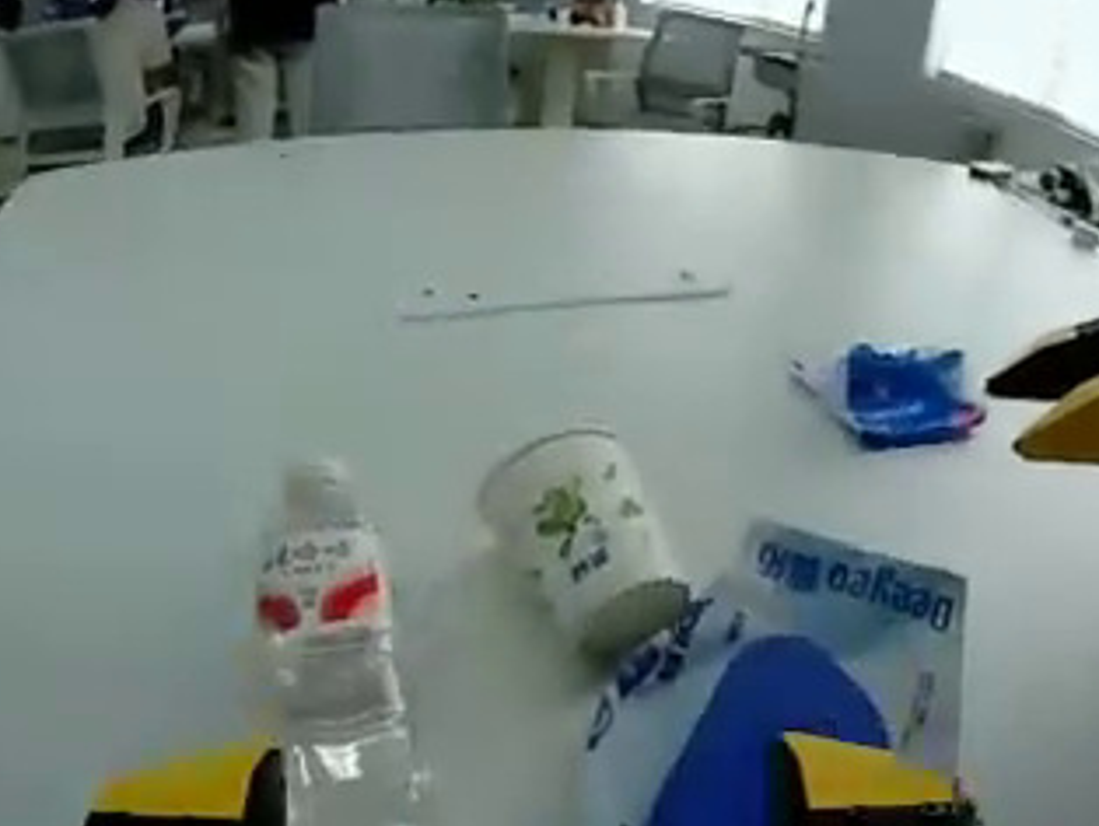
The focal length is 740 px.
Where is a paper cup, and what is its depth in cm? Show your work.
Pixel: (568, 512)
Opposite edges: (525, 576), (649, 505)
Size in pixels = sqrt((649 - 525)**2 + (576 - 505)**2) = 143 px
Real size ~ 5.8 cm
Distance from the camera = focal length * real size / size in pixels = 740 * 5.8 / 143 = 30.0 cm
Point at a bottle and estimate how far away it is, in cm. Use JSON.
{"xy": [320, 589], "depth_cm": 24.8}
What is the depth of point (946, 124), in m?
2.344
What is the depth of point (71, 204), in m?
0.742
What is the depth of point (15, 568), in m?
0.300
